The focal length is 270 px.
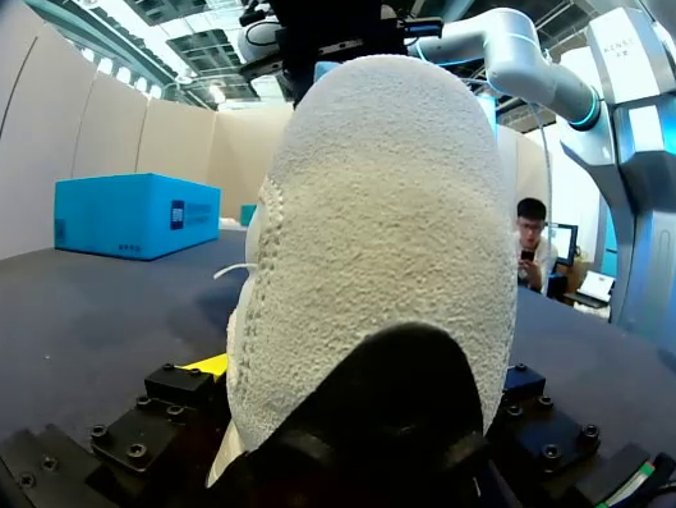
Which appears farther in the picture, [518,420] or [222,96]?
[222,96]

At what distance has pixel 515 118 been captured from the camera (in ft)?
10.280

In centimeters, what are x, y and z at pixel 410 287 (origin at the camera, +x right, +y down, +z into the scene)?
(1.4, 0.6, 5.1)

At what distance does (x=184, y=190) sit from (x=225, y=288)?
30.5 centimetres

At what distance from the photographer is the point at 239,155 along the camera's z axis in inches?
97.23

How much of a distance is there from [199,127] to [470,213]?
117.90 inches

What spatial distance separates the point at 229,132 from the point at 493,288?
9.717 ft

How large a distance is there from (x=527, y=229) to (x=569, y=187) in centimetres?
166.8

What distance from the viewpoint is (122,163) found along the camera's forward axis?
1.657 m

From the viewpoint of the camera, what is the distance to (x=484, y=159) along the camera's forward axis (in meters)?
0.058

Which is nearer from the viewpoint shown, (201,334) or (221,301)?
(201,334)

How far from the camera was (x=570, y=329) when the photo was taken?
208 millimetres

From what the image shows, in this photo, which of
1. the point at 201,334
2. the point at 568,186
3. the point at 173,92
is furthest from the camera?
the point at 173,92

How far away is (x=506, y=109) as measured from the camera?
3239mm

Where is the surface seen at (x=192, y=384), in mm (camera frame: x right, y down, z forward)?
(-42, 37, 62)

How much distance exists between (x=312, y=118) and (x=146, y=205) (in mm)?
417

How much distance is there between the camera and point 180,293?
0.818 ft

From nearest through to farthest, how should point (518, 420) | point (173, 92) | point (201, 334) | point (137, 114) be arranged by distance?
point (518, 420)
point (201, 334)
point (137, 114)
point (173, 92)

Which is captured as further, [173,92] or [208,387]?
[173,92]

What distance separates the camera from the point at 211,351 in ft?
0.511

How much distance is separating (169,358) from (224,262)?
0.985ft

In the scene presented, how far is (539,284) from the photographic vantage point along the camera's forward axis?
1303mm

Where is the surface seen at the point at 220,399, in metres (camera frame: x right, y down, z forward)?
(-0.037, 0.046, 0.071)
